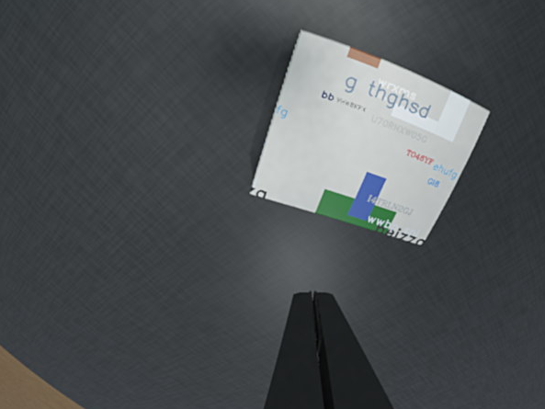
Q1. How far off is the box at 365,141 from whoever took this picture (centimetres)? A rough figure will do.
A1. 18 centimetres

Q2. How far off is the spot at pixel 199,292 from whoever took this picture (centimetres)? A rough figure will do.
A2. 26 centimetres

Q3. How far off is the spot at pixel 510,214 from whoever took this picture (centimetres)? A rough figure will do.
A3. 21 centimetres

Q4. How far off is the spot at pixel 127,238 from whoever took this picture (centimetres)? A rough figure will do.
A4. 24 centimetres

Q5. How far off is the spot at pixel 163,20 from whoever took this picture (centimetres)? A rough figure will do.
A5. 17 centimetres

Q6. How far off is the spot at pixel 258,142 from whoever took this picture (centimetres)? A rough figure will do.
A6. 20 centimetres

